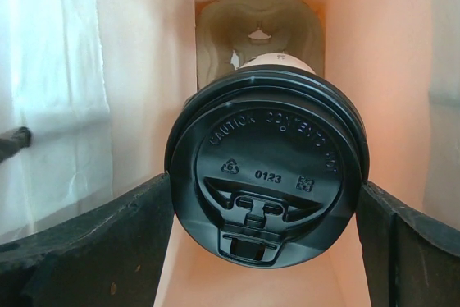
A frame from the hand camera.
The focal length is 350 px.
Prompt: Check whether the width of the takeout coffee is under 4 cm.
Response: No

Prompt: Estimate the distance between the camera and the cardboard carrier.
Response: The camera is 28.5 cm from the cardboard carrier.

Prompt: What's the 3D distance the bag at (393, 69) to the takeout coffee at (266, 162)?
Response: 9.0 cm

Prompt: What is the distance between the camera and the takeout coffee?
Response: It's roughly 13.5 cm from the lens.

